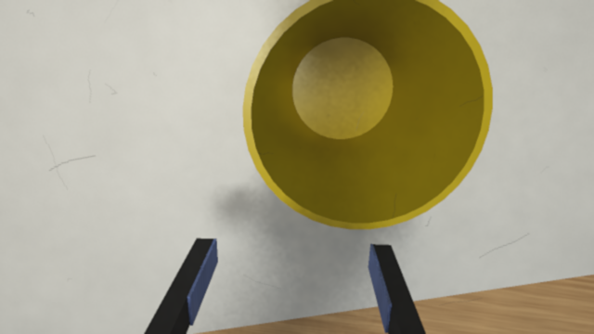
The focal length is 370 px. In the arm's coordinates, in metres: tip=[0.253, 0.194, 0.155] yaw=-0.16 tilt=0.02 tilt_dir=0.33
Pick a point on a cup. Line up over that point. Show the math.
Cup: pixel (368, 109)
Where the gripper would land: (295, 189)
Offset right in the image ~ 0.040 m
Offset up in the image ~ 0.052 m
Image right, in the arm's axes = (cos(yaw), sin(yaw)) = (cos(-0.16), sin(-0.16)) = (0.987, -0.159)
Image up, in the arm's axes = (-sin(yaw), cos(yaw)) = (0.159, 0.987)
Move = offset right * image right + offset up * image up = 0.040 * (0.987, -0.159) + 0.052 * (0.159, 0.987) = (0.048, 0.045) m
New position = tip + move = (0.253, 0.194) + (0.048, 0.045) = (0.301, 0.239) m
Length of the move = sqrt(0.048**2 + 0.045**2) = 0.066 m
Already lined up (within 0.02 m)? 0.066 >= 0.02, so no
